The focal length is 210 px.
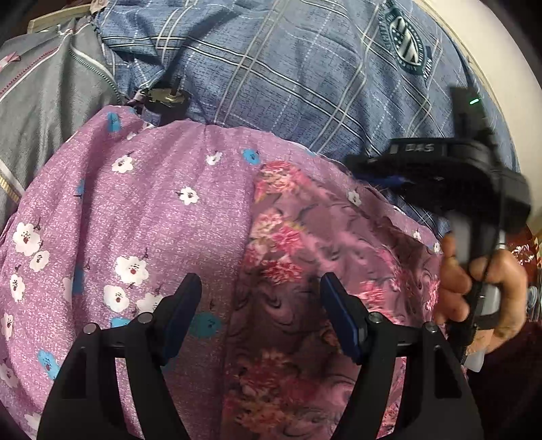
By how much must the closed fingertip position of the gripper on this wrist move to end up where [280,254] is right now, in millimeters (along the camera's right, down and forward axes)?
(14, -12, 22)

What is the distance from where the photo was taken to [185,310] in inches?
3.39

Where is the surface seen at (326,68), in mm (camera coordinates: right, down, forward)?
(91, -214, 221)

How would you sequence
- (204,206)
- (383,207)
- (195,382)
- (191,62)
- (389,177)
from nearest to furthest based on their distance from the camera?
1. (195,382)
2. (389,177)
3. (204,206)
4. (191,62)
5. (383,207)

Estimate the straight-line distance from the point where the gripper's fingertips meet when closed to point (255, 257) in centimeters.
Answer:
2.5

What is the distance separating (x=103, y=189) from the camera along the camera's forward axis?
141 millimetres

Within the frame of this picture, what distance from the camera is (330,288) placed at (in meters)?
0.100

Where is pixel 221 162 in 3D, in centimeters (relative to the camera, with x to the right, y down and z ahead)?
(-4.3, -6.5, 21.7)

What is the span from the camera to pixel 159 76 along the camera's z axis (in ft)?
0.737

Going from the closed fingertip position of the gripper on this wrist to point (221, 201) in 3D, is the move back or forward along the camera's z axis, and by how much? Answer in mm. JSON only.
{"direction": "forward", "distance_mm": 51}

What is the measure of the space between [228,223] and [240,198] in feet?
0.104

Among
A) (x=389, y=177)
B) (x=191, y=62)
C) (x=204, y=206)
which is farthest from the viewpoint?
(x=191, y=62)

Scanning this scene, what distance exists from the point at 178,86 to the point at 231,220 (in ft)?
0.761

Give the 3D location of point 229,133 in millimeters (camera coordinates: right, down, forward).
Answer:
(-43, -120, 262)

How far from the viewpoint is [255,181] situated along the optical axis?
0.677ft

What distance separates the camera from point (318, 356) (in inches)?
4.31

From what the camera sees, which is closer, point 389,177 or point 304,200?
point 389,177

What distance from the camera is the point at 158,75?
0.224m

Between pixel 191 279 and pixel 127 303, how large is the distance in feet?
0.188

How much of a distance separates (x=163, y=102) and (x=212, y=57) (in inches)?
3.77

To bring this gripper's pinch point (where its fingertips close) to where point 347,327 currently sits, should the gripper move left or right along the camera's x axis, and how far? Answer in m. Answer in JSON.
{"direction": "right", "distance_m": 0.037}

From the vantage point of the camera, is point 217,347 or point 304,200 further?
point 304,200

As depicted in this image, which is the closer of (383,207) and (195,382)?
(195,382)

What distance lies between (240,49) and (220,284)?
0.971 feet

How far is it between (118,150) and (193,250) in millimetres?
136

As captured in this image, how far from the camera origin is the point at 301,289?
0.448 feet

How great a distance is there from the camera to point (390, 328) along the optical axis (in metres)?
0.063
